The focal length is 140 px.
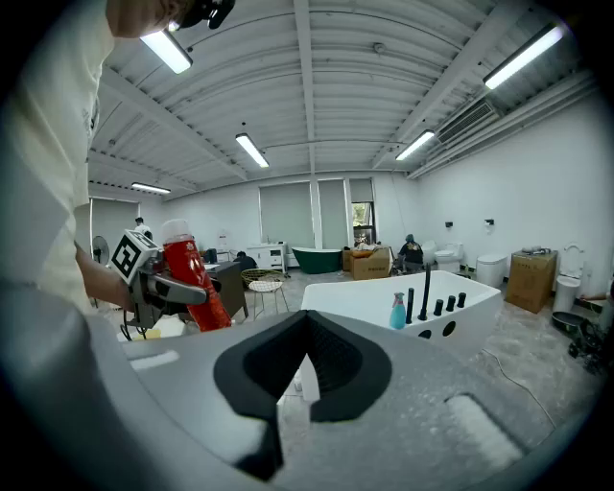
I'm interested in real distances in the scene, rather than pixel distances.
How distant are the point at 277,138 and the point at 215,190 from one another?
2848 millimetres

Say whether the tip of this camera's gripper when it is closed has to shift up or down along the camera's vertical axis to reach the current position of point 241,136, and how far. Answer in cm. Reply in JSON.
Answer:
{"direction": "up", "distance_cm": 157.0}

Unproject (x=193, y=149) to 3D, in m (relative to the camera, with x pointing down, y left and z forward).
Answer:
(-1.842, 2.220, 2.092)

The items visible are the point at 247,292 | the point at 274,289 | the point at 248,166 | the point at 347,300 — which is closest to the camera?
the point at 347,300

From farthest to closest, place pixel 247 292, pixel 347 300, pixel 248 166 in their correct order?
pixel 248 166 → pixel 247 292 → pixel 347 300

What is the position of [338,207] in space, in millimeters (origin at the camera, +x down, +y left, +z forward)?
(-995, -838, 3884)

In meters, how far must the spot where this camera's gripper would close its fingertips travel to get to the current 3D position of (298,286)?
2.760

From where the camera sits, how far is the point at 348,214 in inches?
151.55

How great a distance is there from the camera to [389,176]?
11.823ft

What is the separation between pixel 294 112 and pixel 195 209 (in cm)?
422.4

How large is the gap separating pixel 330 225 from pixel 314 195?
0.957 m

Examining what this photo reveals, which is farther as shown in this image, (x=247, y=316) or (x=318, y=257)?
(x=318, y=257)

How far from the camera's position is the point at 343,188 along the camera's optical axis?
12.592 ft

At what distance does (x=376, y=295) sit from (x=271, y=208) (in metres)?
3.644

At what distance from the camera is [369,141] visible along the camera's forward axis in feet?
7.177

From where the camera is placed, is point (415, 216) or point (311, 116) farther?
point (415, 216)

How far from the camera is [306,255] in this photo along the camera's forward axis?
10.975 feet

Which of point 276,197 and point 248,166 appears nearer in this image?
point 248,166

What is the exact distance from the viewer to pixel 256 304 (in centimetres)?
208.9

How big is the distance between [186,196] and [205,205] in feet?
3.299

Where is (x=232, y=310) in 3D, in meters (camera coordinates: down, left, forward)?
(0.721, 0.812, 1.395)

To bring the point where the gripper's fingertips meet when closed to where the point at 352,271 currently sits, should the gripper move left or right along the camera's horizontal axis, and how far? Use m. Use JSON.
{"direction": "right", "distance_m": 0.931}

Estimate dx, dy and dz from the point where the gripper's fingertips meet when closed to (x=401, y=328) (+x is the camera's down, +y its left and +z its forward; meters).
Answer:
(0.342, -0.444, 0.446)

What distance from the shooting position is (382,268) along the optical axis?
2.657 metres

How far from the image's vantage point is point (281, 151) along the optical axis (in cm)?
280.1

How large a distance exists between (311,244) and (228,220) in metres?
2.524

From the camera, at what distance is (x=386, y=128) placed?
198.4 centimetres
